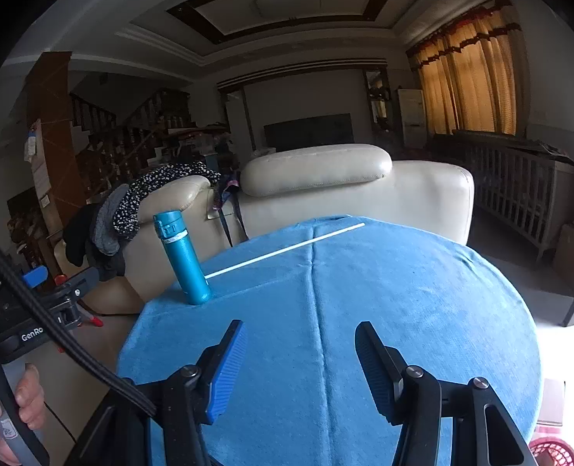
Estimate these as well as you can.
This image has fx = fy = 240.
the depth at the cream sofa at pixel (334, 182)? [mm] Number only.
762
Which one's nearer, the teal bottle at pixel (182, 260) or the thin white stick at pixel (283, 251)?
teal bottle
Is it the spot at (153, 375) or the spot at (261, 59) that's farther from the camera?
spot at (261, 59)
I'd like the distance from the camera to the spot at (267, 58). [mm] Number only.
3765
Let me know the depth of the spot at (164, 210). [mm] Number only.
874
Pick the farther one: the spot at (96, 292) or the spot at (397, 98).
spot at (397, 98)
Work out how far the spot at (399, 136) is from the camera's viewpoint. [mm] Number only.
3955
